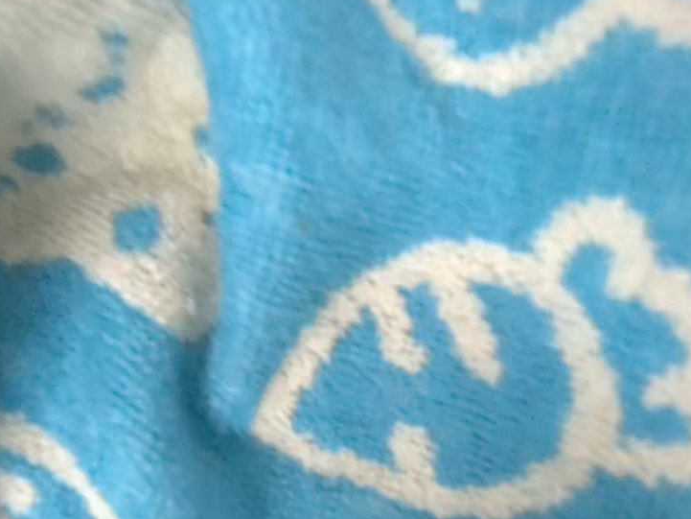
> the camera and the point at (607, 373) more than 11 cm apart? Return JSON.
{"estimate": false}
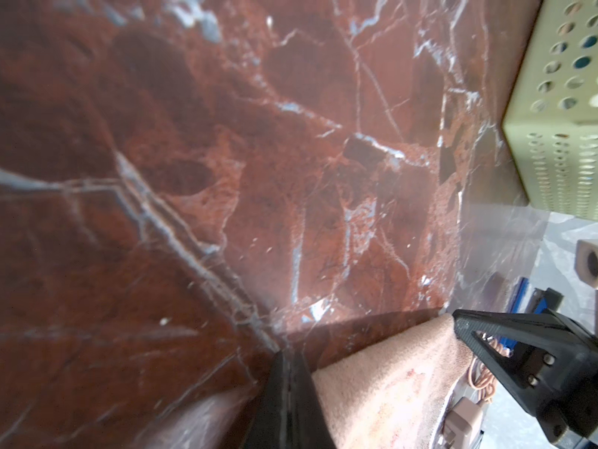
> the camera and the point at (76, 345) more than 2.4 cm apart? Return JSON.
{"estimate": true}
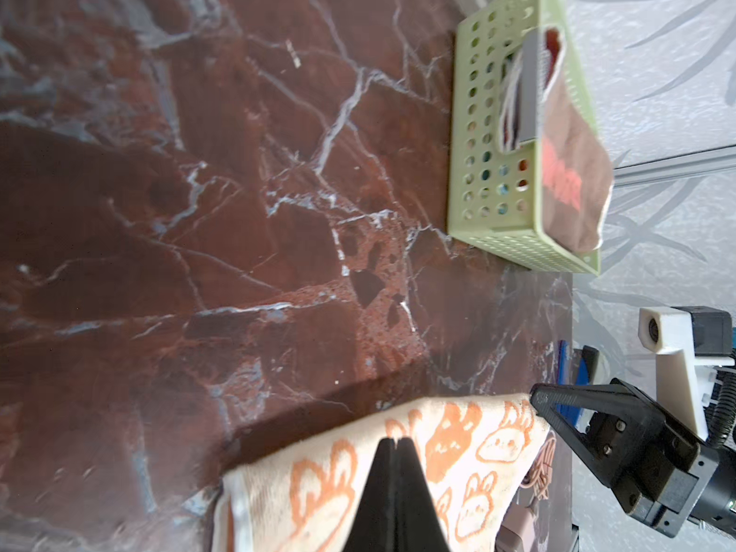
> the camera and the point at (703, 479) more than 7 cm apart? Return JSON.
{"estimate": true}
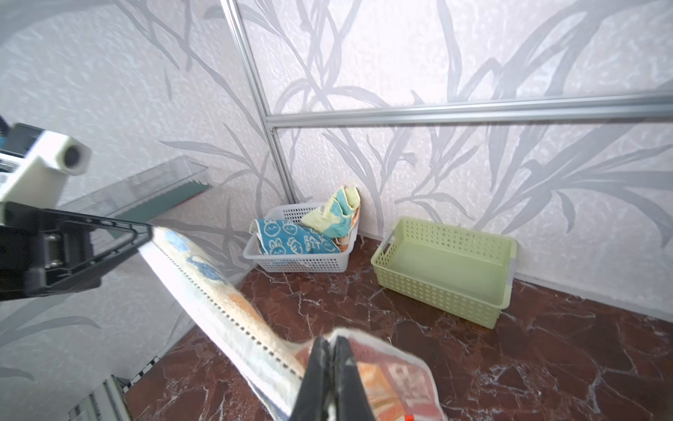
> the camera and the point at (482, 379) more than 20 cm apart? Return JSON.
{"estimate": true}
